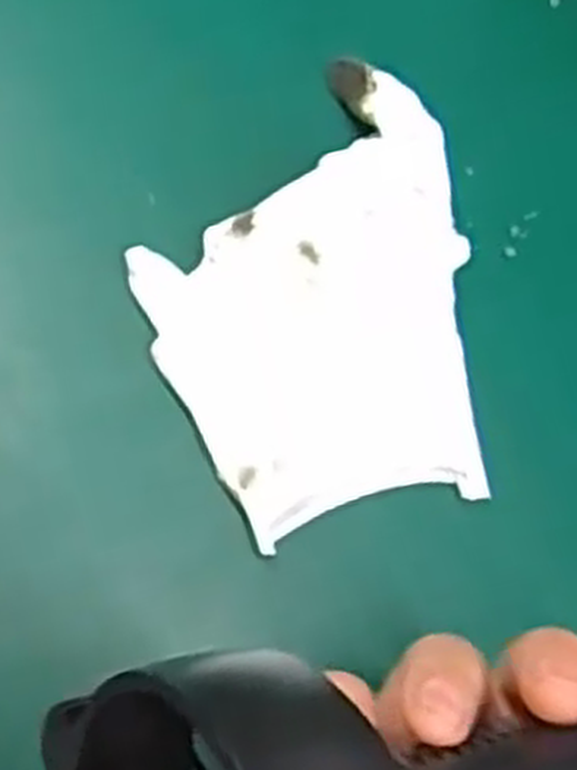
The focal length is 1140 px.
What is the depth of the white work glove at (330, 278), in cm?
35.7
